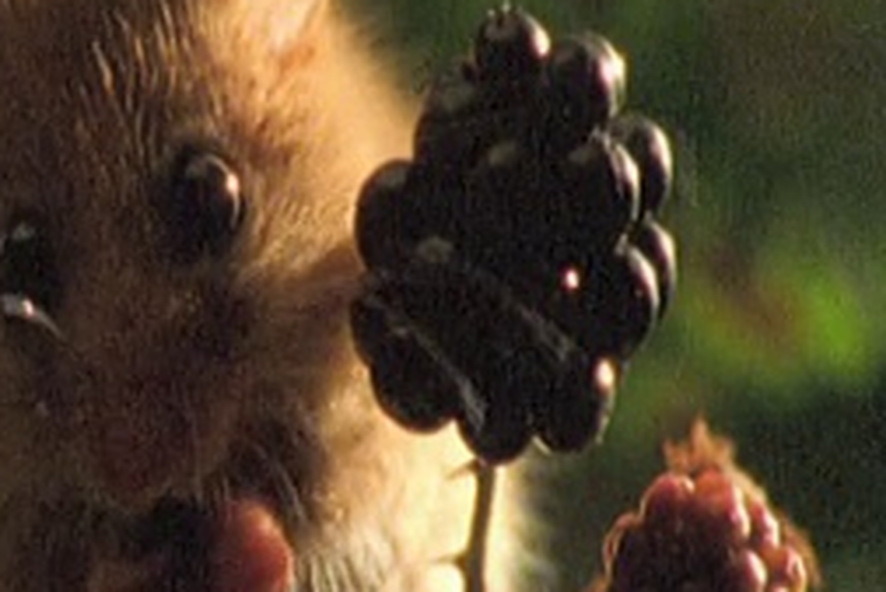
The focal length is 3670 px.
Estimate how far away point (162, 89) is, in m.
0.183
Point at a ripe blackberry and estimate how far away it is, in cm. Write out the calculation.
Location: (516, 243)
Opposite edges: (478, 453), (544, 29)
Size in the image = sqrt((544 - 478)^2 + (453 - 29)^2) = 429 px
Real size ≈ 2.0 cm
Depth = focal length * real size / size in the image = 3670 * 2.0 / 429 = 17.1 cm
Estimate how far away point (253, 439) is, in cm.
18.0
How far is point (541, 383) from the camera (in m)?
0.170
